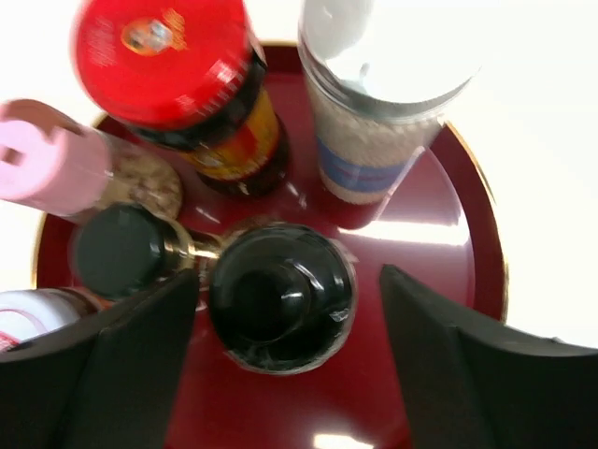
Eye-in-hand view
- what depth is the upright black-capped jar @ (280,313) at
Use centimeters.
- approx. 10.4 centimeters
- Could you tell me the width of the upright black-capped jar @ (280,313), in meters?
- approx. 0.051 meters
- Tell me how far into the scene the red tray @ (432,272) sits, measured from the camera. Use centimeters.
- approx. 24.0 centimeters
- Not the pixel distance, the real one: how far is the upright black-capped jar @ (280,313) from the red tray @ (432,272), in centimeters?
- approx. 16.4 centimeters
